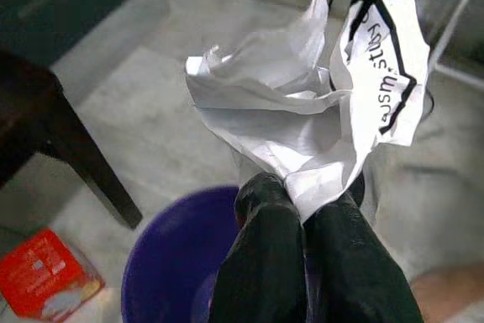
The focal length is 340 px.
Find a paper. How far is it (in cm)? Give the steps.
Location: (303, 121)
Edges: (232, 148), (419, 31)
Size in the image = sqrt((419 - 232)**2 + (148 - 31)**2) = 221 px
Physical size ~ 6.6 cm
Distance from the camera = focal length * physical size / size in the image = 340 * 6.6 / 221 = 10.2 cm
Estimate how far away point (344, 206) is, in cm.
7.3
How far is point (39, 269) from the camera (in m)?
0.59
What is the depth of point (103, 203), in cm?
65.7
